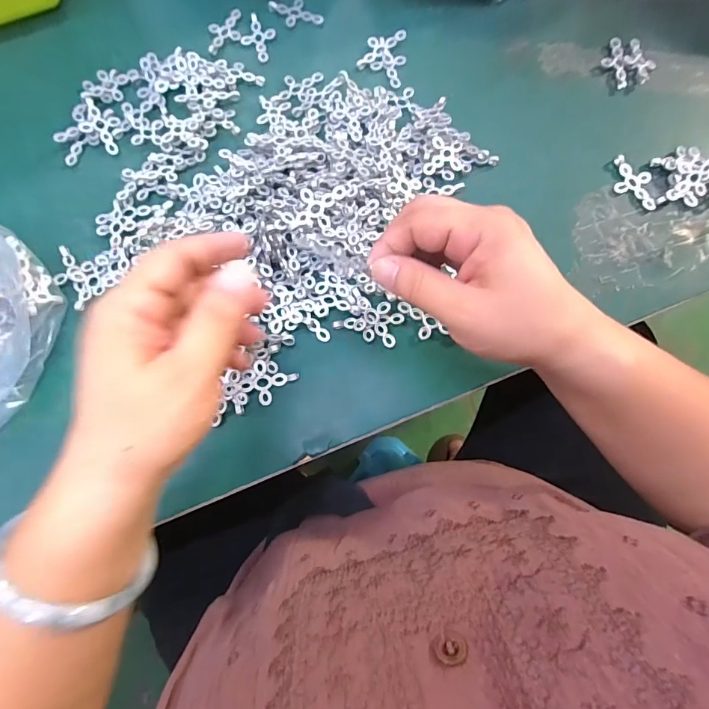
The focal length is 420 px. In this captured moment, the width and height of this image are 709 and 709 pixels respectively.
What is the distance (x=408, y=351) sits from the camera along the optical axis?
11.55 inches

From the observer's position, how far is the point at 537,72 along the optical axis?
0.35 metres

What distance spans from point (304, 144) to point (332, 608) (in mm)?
304

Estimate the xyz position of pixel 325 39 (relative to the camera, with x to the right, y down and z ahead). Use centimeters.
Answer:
(-2.5, -27.1, 35.9)

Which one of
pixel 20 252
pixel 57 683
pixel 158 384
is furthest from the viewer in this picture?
pixel 20 252

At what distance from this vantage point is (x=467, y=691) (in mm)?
153

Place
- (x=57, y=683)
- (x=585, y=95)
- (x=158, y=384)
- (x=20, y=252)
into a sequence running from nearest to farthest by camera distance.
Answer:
(x=158, y=384) → (x=57, y=683) → (x=20, y=252) → (x=585, y=95)

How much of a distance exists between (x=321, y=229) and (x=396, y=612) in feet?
0.77

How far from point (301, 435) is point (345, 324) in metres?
0.08

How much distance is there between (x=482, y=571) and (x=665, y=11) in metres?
0.49

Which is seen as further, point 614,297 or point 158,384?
point 614,297

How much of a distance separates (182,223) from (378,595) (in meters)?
0.27

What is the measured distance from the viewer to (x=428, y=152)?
31.8 cm

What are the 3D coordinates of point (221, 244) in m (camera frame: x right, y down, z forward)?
(-0.065, -0.054, 0.203)

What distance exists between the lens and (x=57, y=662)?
187 mm

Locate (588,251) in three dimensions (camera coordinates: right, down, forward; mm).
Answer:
(174, -76, 312)

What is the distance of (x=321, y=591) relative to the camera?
0.672ft

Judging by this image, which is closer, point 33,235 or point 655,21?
point 33,235

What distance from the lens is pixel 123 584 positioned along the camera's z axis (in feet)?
0.63

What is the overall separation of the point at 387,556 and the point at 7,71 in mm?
495

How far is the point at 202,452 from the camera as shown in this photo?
281mm

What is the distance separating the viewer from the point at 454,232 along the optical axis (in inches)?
7.76
